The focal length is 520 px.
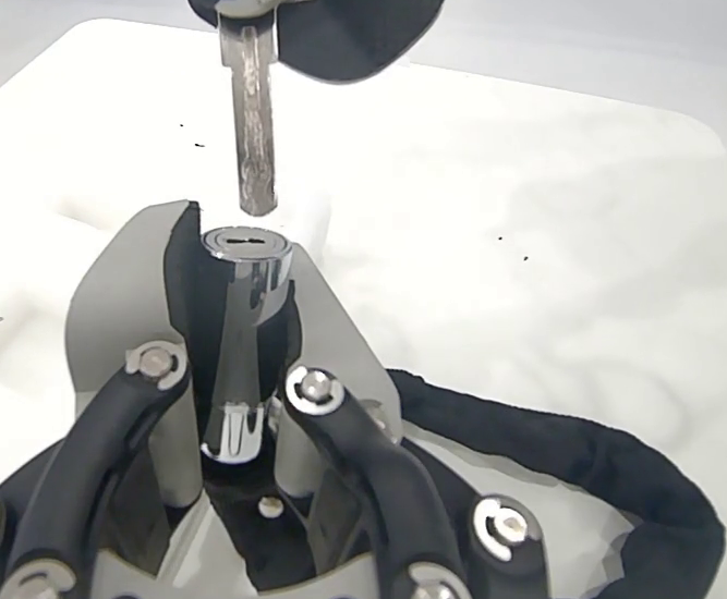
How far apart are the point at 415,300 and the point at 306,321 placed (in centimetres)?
20.3

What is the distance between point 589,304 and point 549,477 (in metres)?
0.12

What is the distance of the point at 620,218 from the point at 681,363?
0.380 ft

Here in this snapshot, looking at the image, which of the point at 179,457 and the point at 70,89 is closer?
the point at 179,457

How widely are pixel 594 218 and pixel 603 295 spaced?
7.2cm

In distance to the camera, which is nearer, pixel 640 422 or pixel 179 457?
pixel 179 457

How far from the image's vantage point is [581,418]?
263 millimetres

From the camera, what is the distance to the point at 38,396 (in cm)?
19.6

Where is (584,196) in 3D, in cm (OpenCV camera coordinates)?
(15.3, -7.3, 40.1)

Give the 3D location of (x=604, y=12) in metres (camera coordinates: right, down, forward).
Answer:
(0.957, -1.141, 2.193)

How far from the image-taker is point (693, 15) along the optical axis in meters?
2.27

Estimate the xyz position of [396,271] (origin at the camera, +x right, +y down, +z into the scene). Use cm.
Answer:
(1.9, -1.7, 32.3)

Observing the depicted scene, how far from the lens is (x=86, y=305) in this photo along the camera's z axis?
3.81 inches

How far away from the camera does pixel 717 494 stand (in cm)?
26.9

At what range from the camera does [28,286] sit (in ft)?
0.74

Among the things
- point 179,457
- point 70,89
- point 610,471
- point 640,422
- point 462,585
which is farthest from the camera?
point 70,89

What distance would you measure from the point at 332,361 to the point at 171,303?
1.36 inches

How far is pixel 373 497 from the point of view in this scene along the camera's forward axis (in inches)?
3.07

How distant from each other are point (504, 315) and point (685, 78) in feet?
6.55

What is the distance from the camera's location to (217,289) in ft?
0.36

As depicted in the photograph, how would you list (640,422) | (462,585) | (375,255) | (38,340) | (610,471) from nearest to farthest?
1. (462,585)
2. (38,340)
3. (610,471)
4. (640,422)
5. (375,255)

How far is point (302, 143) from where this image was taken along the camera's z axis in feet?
1.28
